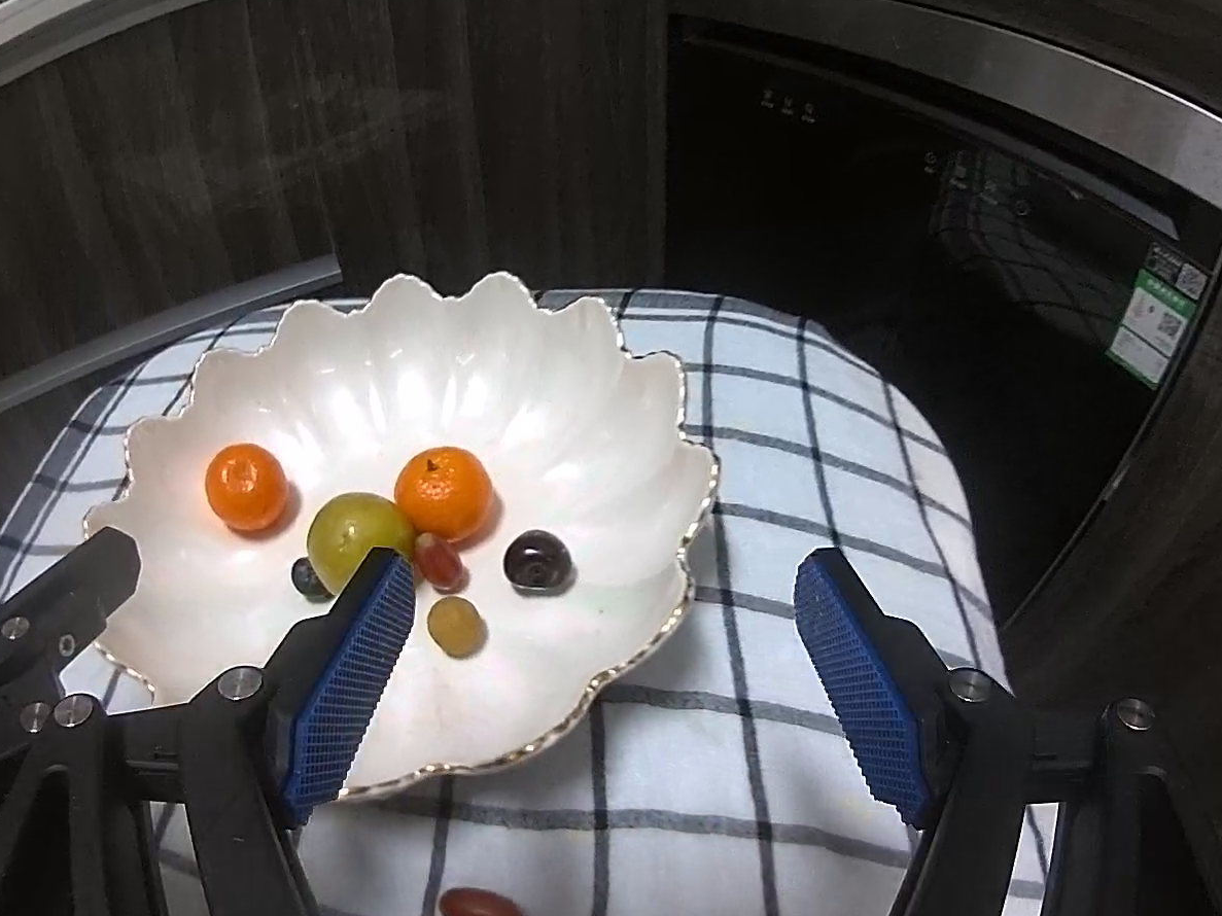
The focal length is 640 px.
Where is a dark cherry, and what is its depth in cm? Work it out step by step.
Position in the image: (534, 562)
Endpoints: (503, 561), (570, 561)
Span in the image = 570 - 503 = 67 px
Actual span: about 2.8 cm
Distance = focal length * actual span / span in the image = 640 * 2.8 / 67 = 26.7 cm
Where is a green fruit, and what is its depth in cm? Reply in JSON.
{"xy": [357, 520], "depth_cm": 24.2}
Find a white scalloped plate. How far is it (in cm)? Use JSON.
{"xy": [574, 427], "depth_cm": 32.4}
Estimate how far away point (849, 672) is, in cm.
8.7
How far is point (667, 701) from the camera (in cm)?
22.9
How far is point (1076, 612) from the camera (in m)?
0.379
